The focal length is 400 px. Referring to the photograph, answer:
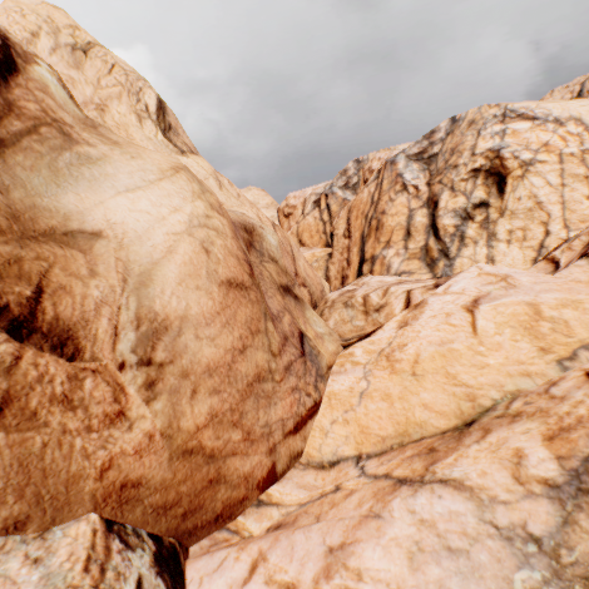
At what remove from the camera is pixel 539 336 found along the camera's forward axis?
29.6 feet

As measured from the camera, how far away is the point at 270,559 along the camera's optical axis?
6601 millimetres

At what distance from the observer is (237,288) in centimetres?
792

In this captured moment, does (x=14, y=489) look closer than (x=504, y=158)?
Yes

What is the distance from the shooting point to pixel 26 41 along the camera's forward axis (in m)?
13.5

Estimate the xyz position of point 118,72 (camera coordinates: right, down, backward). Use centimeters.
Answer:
(-653, -829, -1463)

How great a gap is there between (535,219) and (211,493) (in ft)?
63.7

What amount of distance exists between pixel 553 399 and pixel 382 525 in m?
3.68

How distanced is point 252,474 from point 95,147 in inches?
277

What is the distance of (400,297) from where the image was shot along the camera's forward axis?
12.2 m

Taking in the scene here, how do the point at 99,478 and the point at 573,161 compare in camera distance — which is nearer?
the point at 99,478

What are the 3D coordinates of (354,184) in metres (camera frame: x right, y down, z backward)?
(6.32, -11.65, -41.63)

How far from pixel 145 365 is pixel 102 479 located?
5.48 ft

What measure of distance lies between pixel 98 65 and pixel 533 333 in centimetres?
1646

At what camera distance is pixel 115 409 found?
600 centimetres

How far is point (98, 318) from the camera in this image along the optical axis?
6.22 meters

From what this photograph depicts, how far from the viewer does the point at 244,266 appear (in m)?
8.33

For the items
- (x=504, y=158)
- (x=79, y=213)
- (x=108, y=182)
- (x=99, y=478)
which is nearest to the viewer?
(x=99, y=478)

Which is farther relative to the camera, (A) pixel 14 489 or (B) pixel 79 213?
(B) pixel 79 213

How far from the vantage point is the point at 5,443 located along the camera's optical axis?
5.15 metres

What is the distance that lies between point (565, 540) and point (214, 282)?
6438 millimetres

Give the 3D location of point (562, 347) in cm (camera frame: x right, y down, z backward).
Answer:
(586, 115, -871)

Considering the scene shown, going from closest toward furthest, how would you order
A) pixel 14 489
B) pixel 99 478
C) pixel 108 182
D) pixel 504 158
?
pixel 14 489, pixel 99 478, pixel 108 182, pixel 504 158
